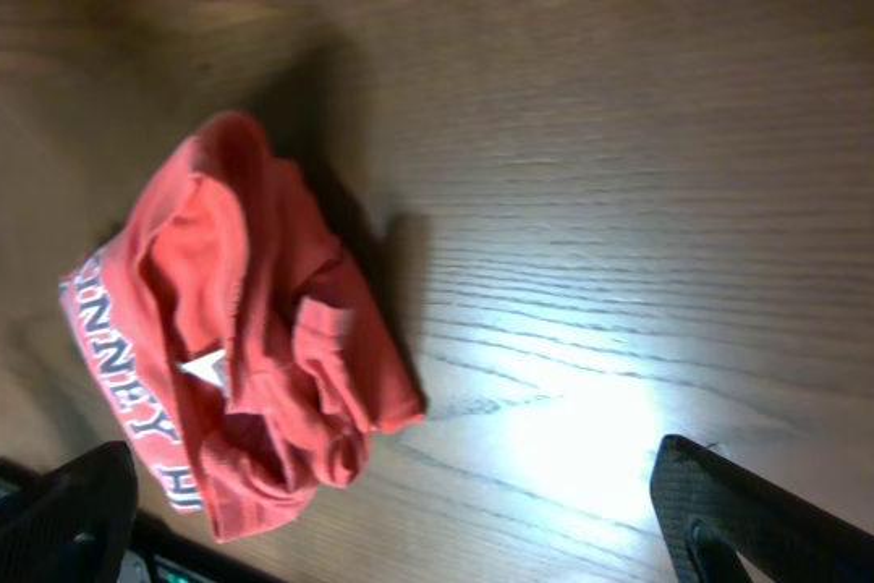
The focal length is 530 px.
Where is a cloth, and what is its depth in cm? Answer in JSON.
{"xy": [224, 276], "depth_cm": 22.3}
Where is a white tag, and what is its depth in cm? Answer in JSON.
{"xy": [203, 366], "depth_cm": 25.6}
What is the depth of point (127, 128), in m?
0.324
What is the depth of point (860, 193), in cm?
16.7
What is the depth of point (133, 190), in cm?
34.0
